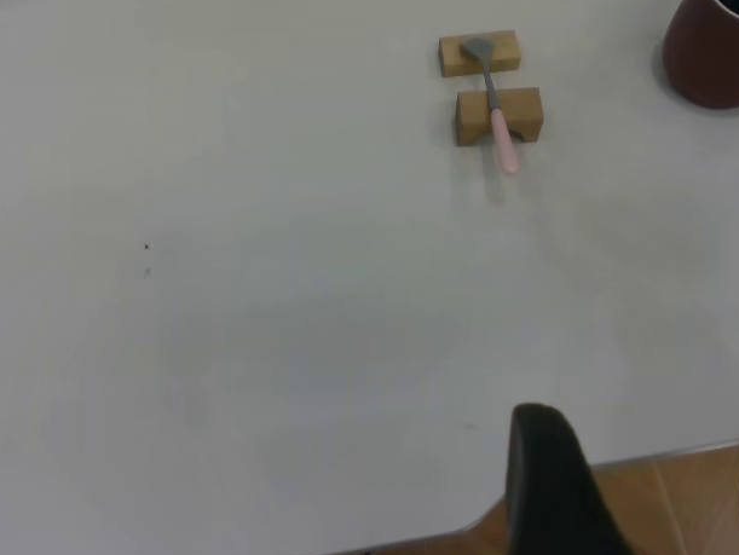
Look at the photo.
The distance between the camera and the spot at column 224, row 136 comes out to 58.6cm.
The distance between the camera and the spot at column 98, row 266 comes out to 53.7cm.
The distance between the camera and the spot at column 537, row 159 comes out to 56.4cm.
The distance between the camera and the spot at column 127, row 19 comes out to 64.4cm.
The distance between the camera and the spot at column 390, row 105 comes out to 59.2cm.
The distance between the camera and the spot at column 69, row 11 comes out to 65.1cm.
The spot at column 406, row 290 sits 51.9cm from the camera.
The vector from the spot at column 390, row 105 to the spot at column 537, row 159 has a length of 12.4cm.
